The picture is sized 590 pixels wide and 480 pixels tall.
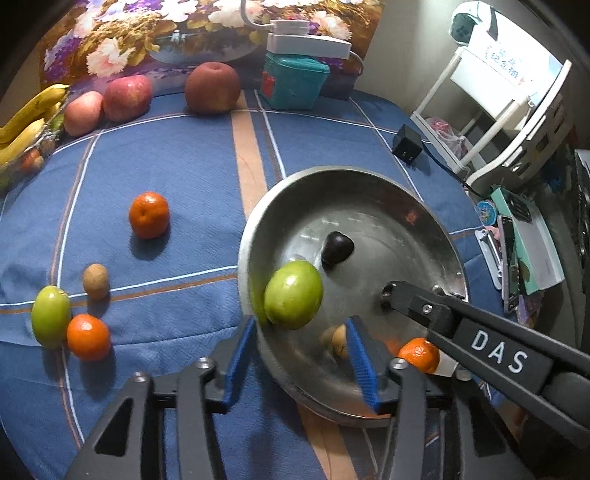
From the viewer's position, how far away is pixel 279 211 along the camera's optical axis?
0.586 ft

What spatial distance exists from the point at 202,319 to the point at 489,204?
20.60 inches

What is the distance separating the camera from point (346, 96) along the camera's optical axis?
0.354 meters

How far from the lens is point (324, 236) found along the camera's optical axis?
0.210 metres

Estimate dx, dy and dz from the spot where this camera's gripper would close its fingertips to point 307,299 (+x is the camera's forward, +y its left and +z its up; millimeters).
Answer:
(13, -6, 9)

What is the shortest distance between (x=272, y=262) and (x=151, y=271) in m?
0.099

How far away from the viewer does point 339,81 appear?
0.321 meters

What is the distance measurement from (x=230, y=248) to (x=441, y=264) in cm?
22.5

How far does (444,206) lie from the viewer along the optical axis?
0.994ft

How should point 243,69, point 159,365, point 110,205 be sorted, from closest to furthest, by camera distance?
point 159,365
point 110,205
point 243,69

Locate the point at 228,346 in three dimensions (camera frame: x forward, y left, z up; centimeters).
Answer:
(9.0, 3.0, -3.8)

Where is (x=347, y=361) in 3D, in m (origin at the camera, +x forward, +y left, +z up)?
(0.168, -0.040, -0.082)

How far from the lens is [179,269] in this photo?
0.159 metres

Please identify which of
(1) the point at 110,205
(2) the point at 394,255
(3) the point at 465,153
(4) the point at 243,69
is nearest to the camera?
(1) the point at 110,205

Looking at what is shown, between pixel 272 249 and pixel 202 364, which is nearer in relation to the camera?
pixel 202 364

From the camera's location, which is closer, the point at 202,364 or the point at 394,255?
the point at 202,364

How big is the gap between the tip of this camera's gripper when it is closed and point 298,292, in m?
0.018

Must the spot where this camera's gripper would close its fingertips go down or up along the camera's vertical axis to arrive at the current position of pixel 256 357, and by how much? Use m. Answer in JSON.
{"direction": "down", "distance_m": 0.035}

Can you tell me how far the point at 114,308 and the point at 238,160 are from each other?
183 millimetres

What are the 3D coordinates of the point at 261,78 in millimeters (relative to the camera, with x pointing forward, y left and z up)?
(264, 56, 278)

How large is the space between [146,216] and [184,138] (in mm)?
128

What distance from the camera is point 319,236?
0.683 ft

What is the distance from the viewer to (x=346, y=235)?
21.8cm

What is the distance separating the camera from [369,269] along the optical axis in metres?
0.210

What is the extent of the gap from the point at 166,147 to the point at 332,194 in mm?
191

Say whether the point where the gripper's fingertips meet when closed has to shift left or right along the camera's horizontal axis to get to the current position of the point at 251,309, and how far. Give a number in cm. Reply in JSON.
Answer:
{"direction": "left", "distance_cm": 2.8}
